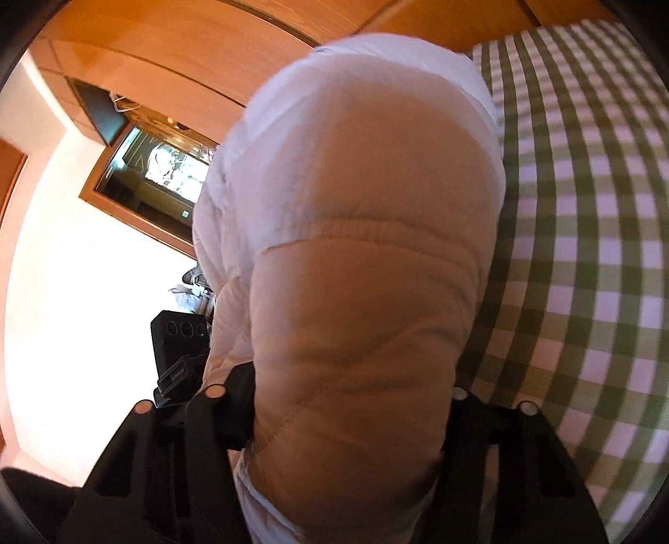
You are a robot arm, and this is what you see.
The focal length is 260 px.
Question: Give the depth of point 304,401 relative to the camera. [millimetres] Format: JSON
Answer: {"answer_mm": 66}

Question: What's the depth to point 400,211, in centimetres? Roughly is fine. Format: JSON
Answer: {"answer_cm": 7}

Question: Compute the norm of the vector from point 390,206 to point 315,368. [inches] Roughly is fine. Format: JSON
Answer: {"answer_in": 2}

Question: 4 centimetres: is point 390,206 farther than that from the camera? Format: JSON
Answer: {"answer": true}

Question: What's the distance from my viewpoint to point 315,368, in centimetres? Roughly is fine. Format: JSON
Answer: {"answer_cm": 7}

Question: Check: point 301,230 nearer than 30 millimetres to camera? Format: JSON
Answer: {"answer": false}

